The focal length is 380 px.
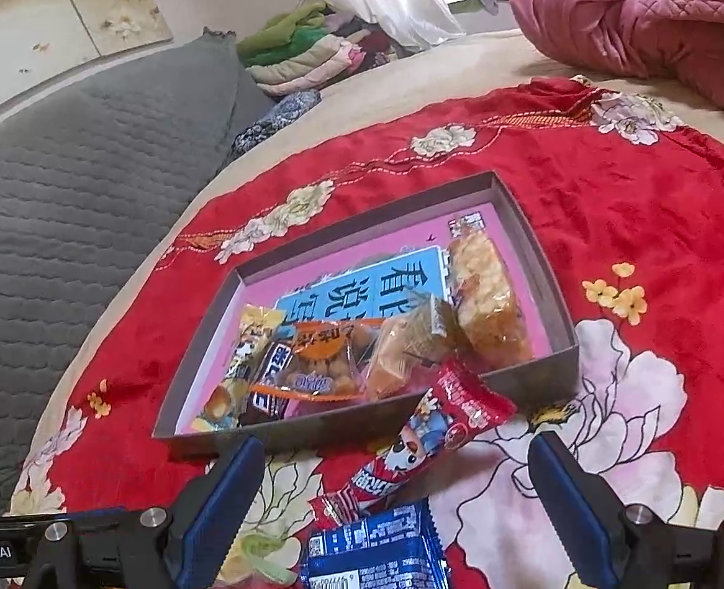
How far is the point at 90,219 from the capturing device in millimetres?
728

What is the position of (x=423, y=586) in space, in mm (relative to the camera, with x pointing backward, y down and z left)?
(-121, 118, -22)

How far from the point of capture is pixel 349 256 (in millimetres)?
378

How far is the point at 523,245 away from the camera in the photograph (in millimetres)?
263

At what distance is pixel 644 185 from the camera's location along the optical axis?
0.865 feet

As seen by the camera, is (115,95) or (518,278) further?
(115,95)

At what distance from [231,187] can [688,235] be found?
0.872 metres

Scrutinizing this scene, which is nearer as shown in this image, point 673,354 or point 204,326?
point 673,354

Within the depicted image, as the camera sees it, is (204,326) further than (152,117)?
No

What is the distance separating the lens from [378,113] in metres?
0.806

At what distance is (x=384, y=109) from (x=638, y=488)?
2.830 ft

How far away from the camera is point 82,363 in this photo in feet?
1.743

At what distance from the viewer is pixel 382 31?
2112 mm

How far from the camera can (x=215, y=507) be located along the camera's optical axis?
0.076 metres

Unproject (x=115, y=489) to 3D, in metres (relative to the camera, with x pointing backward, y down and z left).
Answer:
(-0.260, 0.167, 0.231)

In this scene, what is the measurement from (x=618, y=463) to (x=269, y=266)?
0.376 meters

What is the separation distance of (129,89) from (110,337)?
0.921m
